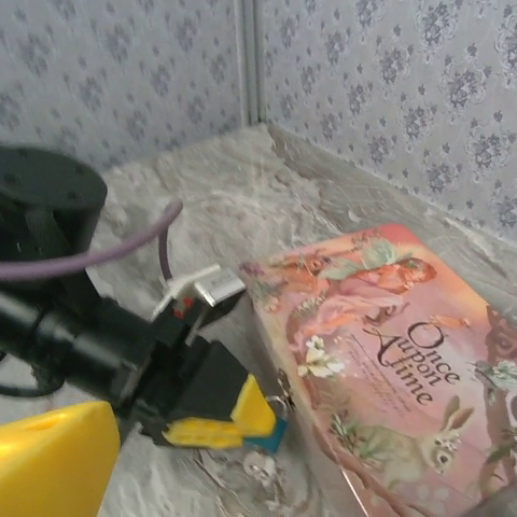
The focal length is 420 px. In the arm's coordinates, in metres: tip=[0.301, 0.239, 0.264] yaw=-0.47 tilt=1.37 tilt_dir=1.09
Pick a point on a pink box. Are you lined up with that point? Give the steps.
Pink box: pixel (394, 355)
Spot straight below the gripper: below the image
Error right in the image: about 0.058 m
Error up in the image: about 0.146 m
Image right, in the arm's axes = (cos(yaw), sin(yaw)) = (cos(-0.47), sin(-0.47)) = (0.892, -0.453)
Image up, in the arm's axes = (-sin(yaw), cos(yaw)) = (0.453, 0.892)
Move = error right * image right + error up * image up = 0.058 * (0.892, -0.453) + 0.146 * (0.453, 0.892) = (0.118, 0.104) m
Goal = tip + move = (0.301, 0.239) + (0.118, 0.104) = (0.419, 0.343) m
Length of the move = sqrt(0.118^2 + 0.104^2) = 0.157 m
Lined up (within 0.02 m)? 0.157 >= 0.02, so no
